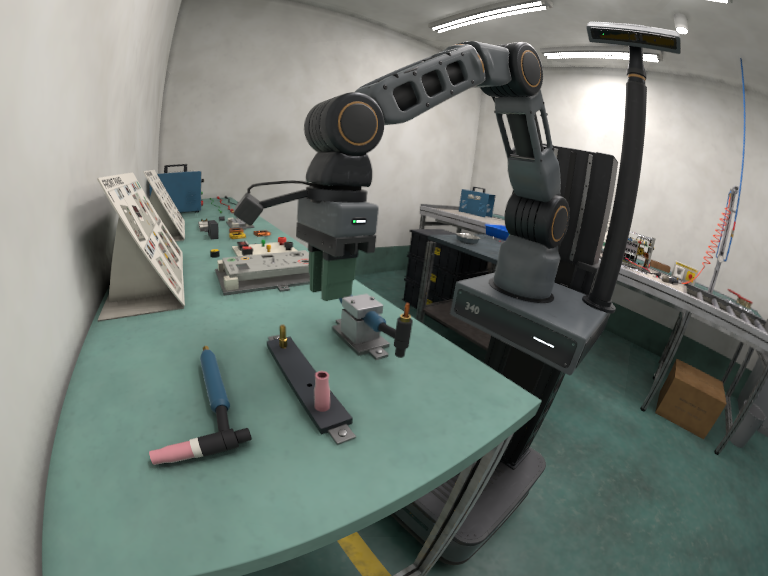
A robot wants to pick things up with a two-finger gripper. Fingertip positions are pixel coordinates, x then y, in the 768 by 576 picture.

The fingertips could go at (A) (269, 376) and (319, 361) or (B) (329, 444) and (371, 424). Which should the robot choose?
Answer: A

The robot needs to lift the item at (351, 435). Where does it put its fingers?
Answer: [[278, 391], [331, 377]]

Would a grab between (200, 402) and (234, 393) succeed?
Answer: Yes

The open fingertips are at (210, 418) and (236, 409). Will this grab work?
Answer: Yes

